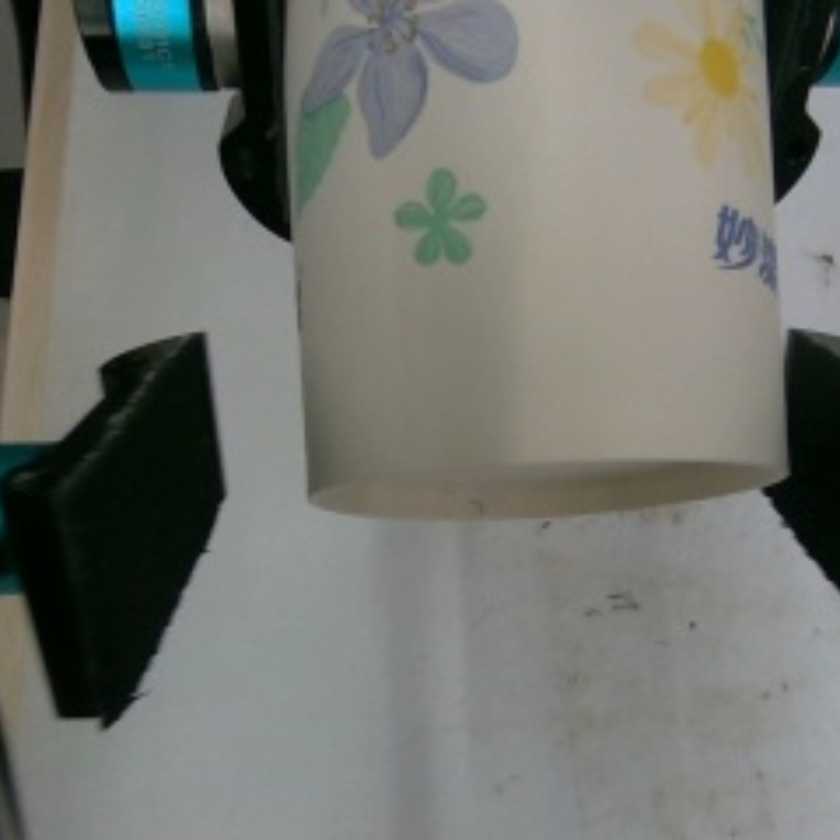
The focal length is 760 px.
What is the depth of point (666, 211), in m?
0.065
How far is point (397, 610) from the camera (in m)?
0.211
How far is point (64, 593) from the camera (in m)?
0.068
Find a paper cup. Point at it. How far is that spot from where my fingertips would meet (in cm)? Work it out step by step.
Where the fingertips would meet: pixel (494, 463), depth ≈ 11.2 cm
Paper cup: pixel (544, 348), depth ≈ 6.3 cm
Ahead = object depth − fingertip depth = 6.3 − 11.2 = -4.9 cm
Right of the fingertips ≈ 0.0 cm
Down from the fingertips ≈ -1.2 cm
Distance = √(ahead² + right² + down²) = √((-4.9)² + 0.0² + (-1.2)²) = 5.0 cm
